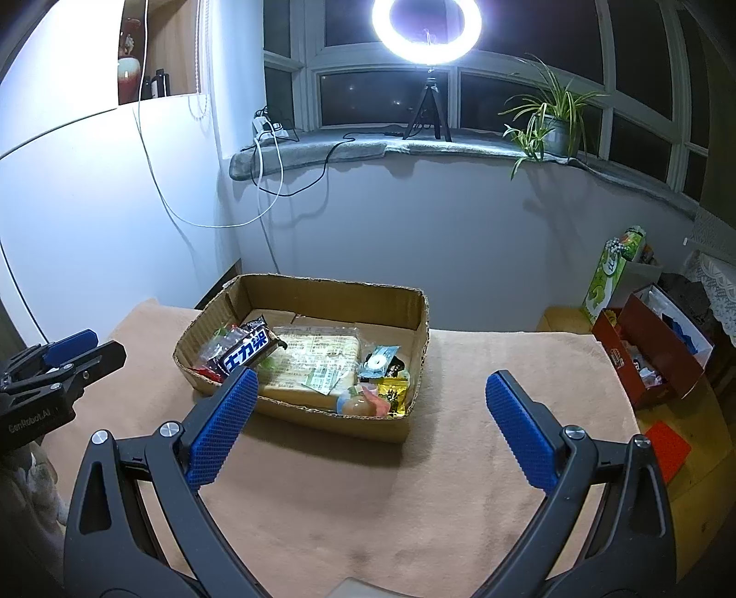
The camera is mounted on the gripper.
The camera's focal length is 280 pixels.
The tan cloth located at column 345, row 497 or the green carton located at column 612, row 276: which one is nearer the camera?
The tan cloth.
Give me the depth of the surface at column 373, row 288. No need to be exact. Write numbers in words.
Thirty-four centimetres.
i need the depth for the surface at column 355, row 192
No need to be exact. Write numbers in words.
Sixty-seven centimetres.
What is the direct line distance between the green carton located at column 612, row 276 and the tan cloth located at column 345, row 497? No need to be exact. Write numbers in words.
Eighty-two centimetres.
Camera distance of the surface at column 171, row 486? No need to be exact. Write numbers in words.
Four centimetres.
